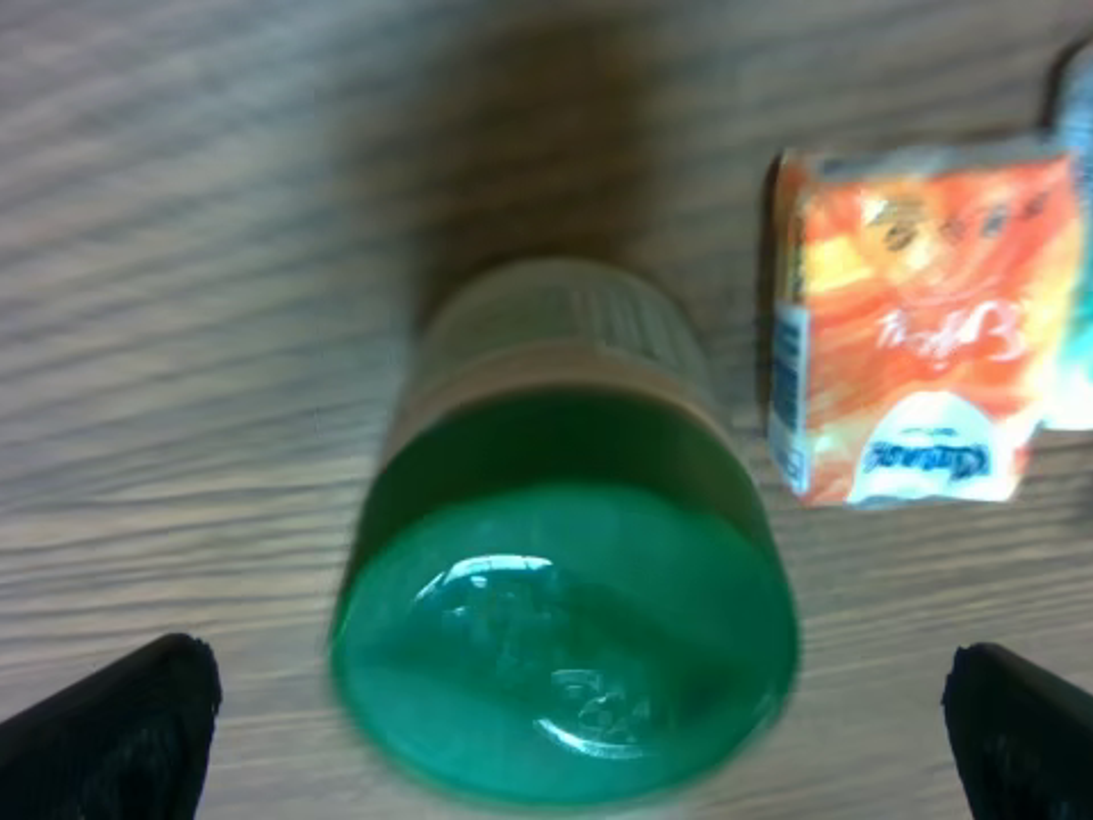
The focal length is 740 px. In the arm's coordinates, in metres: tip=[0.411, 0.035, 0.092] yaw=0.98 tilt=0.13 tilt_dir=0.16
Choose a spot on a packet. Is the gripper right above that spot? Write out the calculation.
Packet: pixel (927, 231)
Spot straight below the gripper: (593, 636)
Gap right in the image: about 0.065 m
Gap up in the image: about 0.038 m
Image right, in the arm's axes = (cos(yaw), sin(yaw)) = (cos(0.98), sin(0.98)) = (0.557, 0.830)
Image up, in the arm's axes = (-sin(yaw), cos(yaw)) = (-0.830, 0.557)
Move = gap right * image right + gap up * image up = 0.065 * (0.557, 0.830) + 0.038 * (-0.830, 0.557) = (0.005, 0.075) m
New position = tip + move = (0.411, 0.035) + (0.005, 0.075) = (0.416, 0.110) m
Distance to move = sqrt(0.005^2 + 0.075^2) = 0.075 m
Lined up (within 0.02 m)? 0.075 >= 0.02, so no
